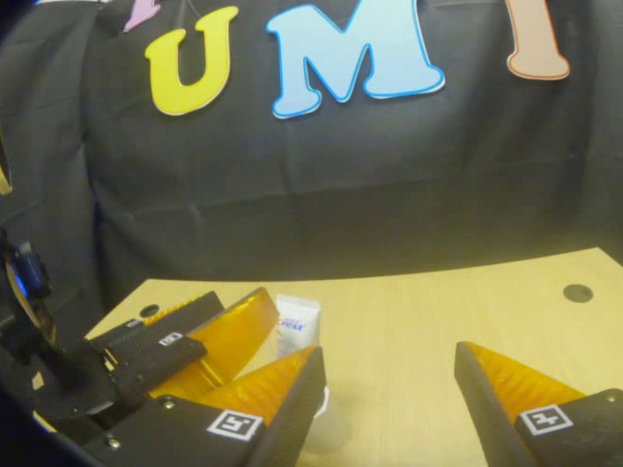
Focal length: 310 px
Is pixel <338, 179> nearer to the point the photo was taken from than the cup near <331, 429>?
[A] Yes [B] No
B
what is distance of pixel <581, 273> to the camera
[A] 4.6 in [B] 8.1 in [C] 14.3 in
C
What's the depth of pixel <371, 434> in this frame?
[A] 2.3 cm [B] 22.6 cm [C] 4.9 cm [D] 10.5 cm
B
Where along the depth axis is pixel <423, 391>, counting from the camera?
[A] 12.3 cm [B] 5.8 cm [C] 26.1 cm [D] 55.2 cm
C
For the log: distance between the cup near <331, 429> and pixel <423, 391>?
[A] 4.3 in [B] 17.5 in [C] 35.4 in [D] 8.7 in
A
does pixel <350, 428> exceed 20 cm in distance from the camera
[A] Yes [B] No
A
